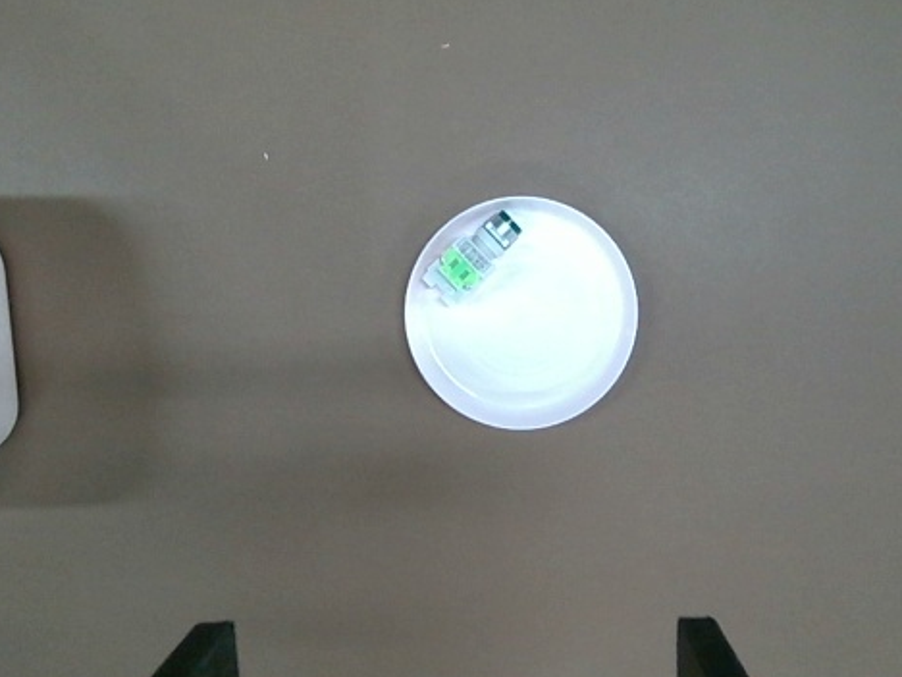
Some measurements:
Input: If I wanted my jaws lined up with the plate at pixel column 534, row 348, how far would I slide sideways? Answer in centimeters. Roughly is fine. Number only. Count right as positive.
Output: 4
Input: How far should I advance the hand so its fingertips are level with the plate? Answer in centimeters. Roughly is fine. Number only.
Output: 45
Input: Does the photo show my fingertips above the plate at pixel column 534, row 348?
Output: no
